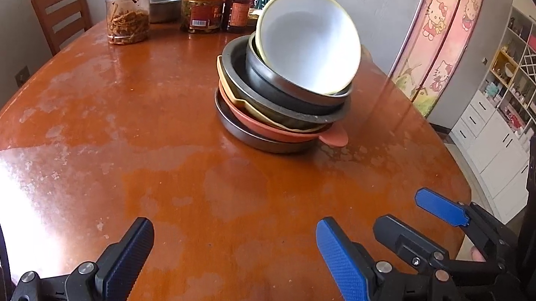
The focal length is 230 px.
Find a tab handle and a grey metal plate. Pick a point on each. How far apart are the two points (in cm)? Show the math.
Tab handle: pixel (333, 138), depth ≈ 21.1 cm
Grey metal plate: pixel (250, 135), depth ≈ 22.3 cm
Offset across the image ≈ 8.1 cm
Depth offset = 22.3 - 21.1 = 1.2 cm
Total distance = √(offset across the image² + depth offset²) = √(8.1² + 1.2²) = 8.2 cm
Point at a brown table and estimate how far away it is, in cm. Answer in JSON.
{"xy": [164, 180], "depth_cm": 19.8}
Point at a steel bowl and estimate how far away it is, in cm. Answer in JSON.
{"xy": [164, 6], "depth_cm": 46.7}
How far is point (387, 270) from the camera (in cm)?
6.4
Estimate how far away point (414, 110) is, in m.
0.422
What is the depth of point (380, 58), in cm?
136.5
